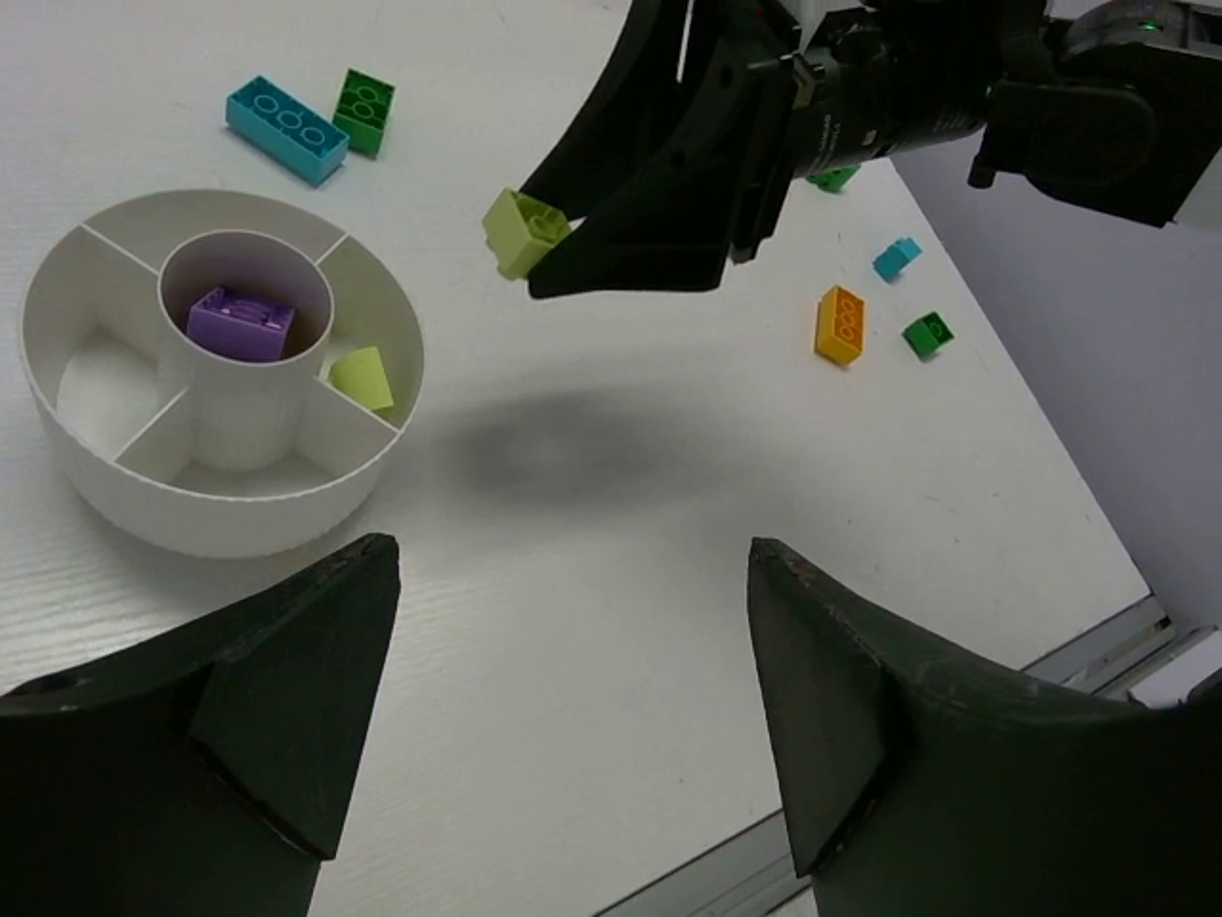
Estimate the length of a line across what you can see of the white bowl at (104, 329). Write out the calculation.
Physical span ≈ 15.8 cm
Opposite edges: (130, 532), (293, 206)
Apparent span = sqrt((293 - 130)^2 + (532 - 206)^2) = 364 px
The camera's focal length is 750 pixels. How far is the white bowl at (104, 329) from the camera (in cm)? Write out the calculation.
Distance = focal length * physical span / apparent span = 750 * 15.8 / 364 = 32.6 cm
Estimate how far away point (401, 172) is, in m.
0.501
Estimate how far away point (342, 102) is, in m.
0.487
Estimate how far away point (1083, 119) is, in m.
0.256
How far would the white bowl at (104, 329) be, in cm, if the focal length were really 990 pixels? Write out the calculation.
Distance = focal length * physical span / apparent span = 990 * 15.8 / 364 = 43.0 cm
